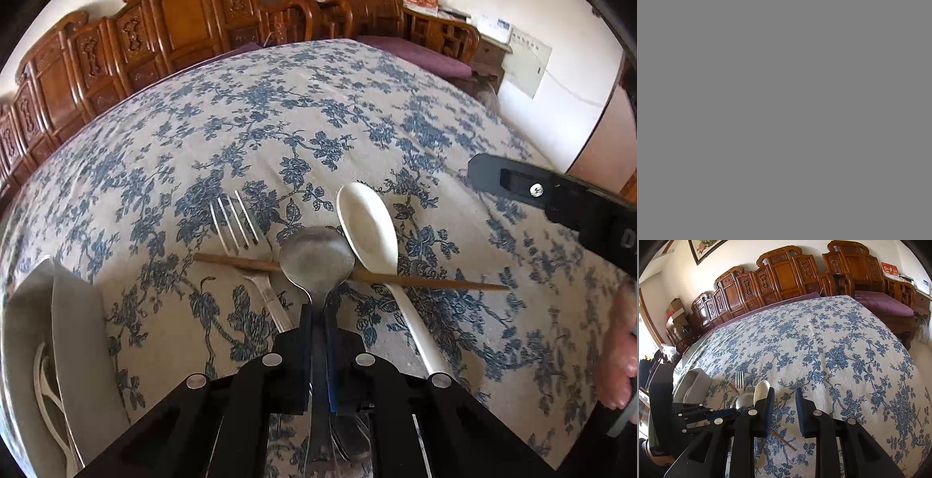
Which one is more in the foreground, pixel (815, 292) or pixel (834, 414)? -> pixel (834, 414)
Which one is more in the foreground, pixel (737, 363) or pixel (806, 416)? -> pixel (806, 416)
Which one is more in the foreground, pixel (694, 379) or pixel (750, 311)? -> pixel (694, 379)
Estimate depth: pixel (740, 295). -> approximately 44.4 inches
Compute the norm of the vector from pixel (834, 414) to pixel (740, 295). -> approximately 58.5 inches
